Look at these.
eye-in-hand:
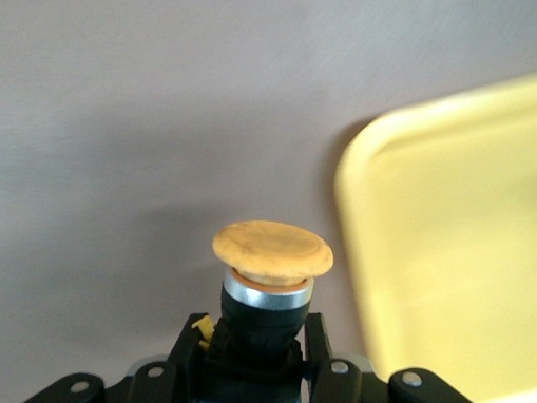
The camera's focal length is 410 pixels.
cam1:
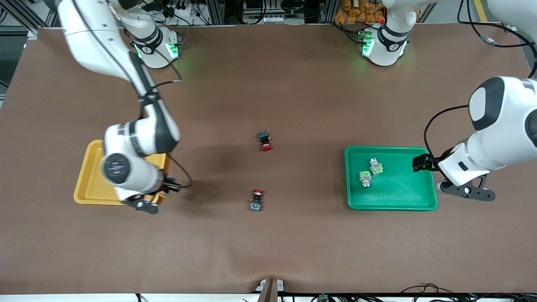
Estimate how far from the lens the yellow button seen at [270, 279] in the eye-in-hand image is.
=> Roughly 12.1 cm from the viewpoint.
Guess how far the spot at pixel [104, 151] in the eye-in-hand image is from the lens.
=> I'd estimate 24.1 cm.
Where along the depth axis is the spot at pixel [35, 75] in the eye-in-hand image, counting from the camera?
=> The camera is 23.0 cm from the spot at pixel [35, 75] in the eye-in-hand image.
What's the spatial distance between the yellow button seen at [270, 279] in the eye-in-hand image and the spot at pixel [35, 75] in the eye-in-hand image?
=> It comes to 19.5 cm.
